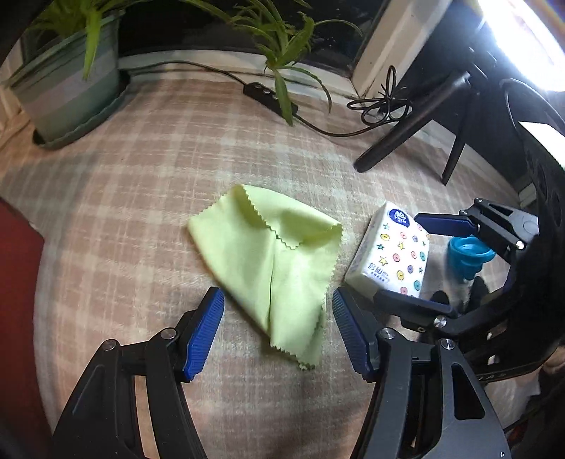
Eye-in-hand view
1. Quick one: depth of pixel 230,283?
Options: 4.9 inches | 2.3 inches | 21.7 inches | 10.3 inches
4.9 inches
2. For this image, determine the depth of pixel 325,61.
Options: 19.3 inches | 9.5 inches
9.5 inches
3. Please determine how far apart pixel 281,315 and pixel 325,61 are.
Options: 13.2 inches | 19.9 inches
13.2 inches
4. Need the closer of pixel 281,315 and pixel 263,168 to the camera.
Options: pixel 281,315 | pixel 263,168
pixel 281,315
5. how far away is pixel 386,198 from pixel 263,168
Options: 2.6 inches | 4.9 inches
4.9 inches
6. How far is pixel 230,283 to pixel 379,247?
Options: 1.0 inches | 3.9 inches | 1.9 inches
3.9 inches
